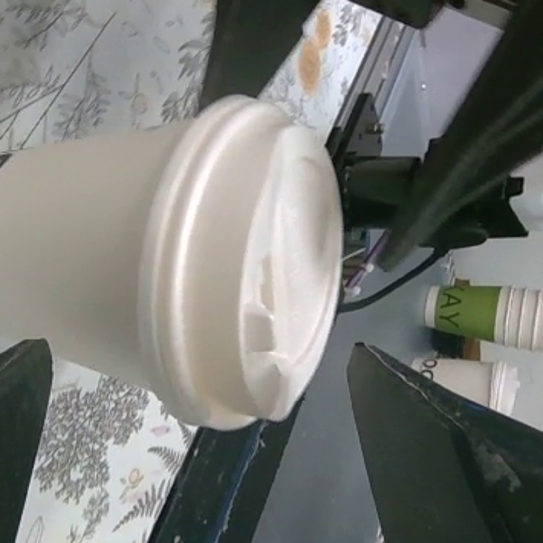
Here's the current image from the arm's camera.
- Which horizontal direction does the white lid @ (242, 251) take toward the cup in this image, right or left?
[1] right
[2] left
- [2]
- Is a gripper opening of 10 cm wide enough to fit around the cup?
[1] Yes
[2] No
- [1]
